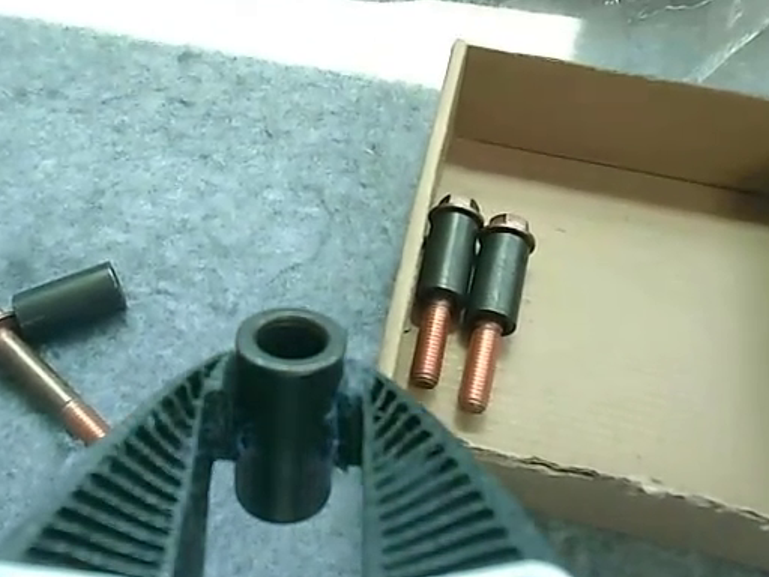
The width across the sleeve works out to 17 mm.
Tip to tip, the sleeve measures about 39 mm.
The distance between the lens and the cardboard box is 272 mm.
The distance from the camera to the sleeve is 111 mm.
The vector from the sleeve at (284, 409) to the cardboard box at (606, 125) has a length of 214 mm.
